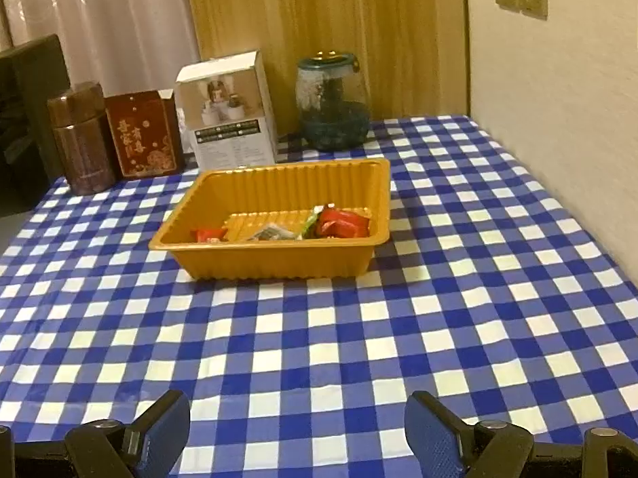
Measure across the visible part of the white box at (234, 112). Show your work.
True size ≈ 14.9 cm
Edge pixels: (182, 123), (271, 106)
Size in the image = √((271 − 182)² + (123 − 106)²) = 91 px
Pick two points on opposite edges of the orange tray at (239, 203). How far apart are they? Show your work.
True size ≈ 26.8 cm
Edge pixels: (162, 226), (389, 216)
Size in the image = √((389 − 162)² + (226 − 216)²) = 227 px
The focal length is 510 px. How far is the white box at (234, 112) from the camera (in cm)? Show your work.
Depth = focal length × true size ÷ size in the image = 510 × 14.9 ÷ 91 = 83.5 cm
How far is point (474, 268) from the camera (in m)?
0.547
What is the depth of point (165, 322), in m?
0.551
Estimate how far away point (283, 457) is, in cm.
38.4
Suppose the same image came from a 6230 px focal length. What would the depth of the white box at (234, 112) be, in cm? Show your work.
Depth = focal length × true size ÷ size in the image = 6230 × 14.9 ÷ 91 = 1020.1 cm
